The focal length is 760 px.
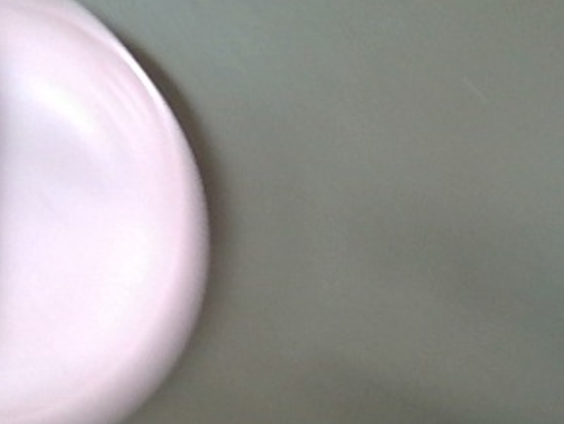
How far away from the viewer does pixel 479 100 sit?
0.32m

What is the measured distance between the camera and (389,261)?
32.8 cm

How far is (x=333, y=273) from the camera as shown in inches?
13.03

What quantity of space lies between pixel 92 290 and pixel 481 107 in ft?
0.61

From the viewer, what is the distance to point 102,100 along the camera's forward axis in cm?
32.3

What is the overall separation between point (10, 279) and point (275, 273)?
0.379 ft

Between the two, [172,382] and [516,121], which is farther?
[172,382]

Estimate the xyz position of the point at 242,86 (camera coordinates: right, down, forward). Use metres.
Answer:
(-0.017, -0.054, 0.327)

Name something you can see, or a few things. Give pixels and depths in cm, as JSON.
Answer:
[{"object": "pink plate", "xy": [63, 244], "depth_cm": 33.4}]

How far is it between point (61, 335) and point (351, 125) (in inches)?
6.17

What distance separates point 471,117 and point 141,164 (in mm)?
142

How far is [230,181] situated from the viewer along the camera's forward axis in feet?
1.09

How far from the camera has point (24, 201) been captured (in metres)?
0.33

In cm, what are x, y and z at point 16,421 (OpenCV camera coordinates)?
(-11.7, 9.3, 34.0)

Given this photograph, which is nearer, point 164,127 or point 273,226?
point 164,127

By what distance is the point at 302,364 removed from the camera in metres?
0.34

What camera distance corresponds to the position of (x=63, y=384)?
339 mm
